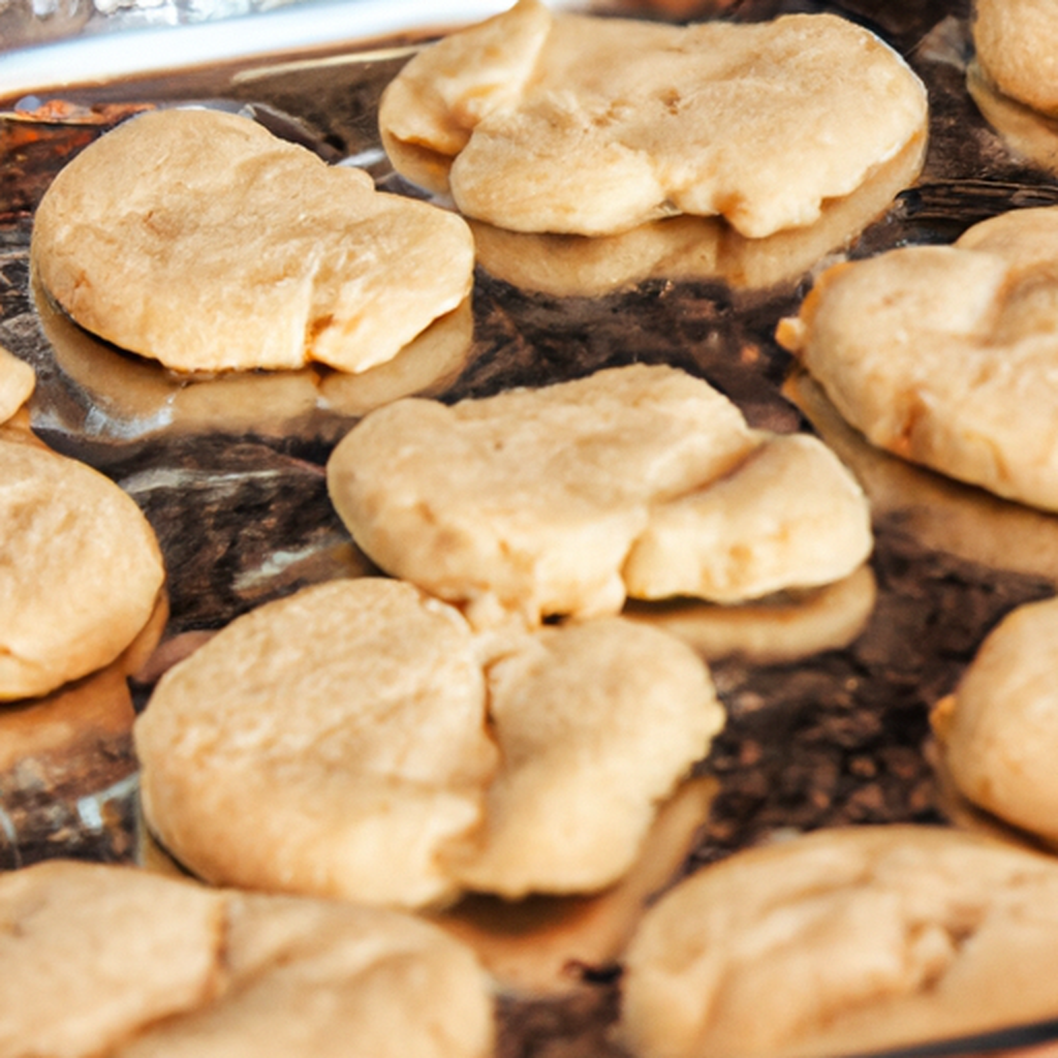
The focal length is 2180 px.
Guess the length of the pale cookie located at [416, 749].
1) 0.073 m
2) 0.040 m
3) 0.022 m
1
